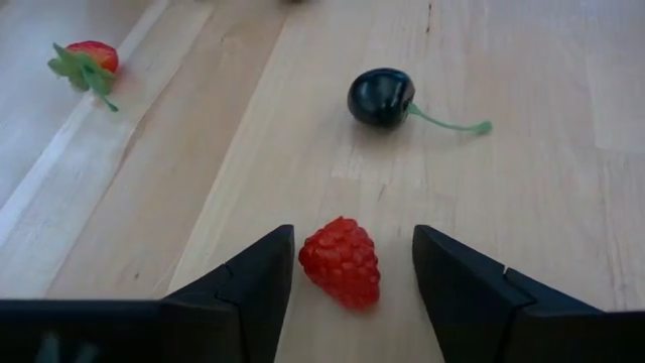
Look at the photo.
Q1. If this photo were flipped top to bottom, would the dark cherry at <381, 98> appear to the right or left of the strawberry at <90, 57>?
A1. right

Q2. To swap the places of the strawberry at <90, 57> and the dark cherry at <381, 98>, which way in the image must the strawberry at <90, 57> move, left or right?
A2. right

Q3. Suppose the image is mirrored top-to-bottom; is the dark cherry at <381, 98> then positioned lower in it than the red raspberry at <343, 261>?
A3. yes

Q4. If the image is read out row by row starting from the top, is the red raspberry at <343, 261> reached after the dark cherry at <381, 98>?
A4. yes

